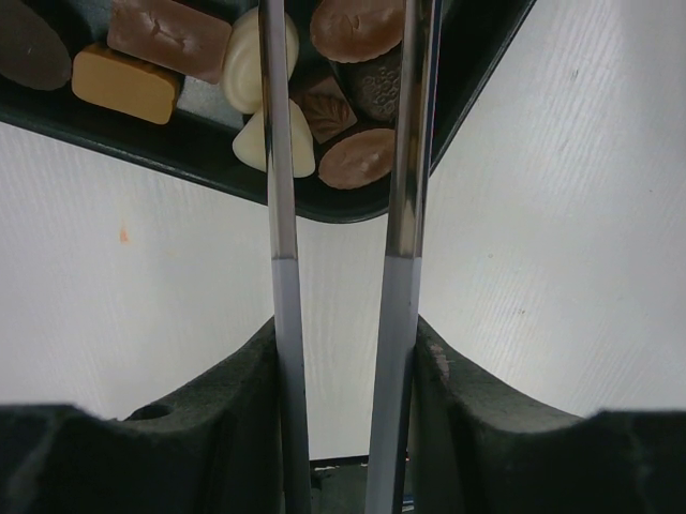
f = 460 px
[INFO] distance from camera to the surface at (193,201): 0.206 m
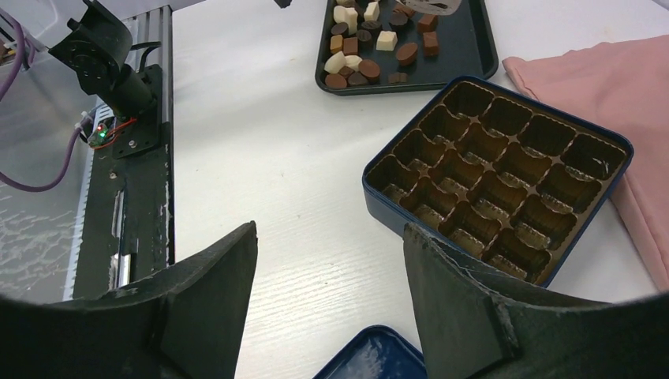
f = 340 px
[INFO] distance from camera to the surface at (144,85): 0.509 m
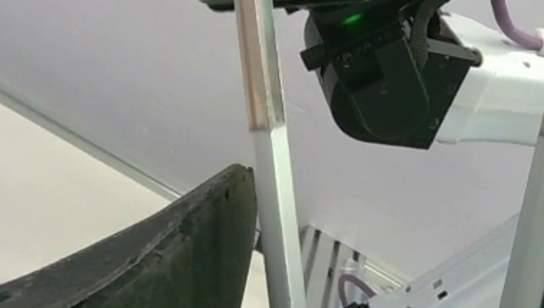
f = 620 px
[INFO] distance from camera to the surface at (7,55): 0.792 m
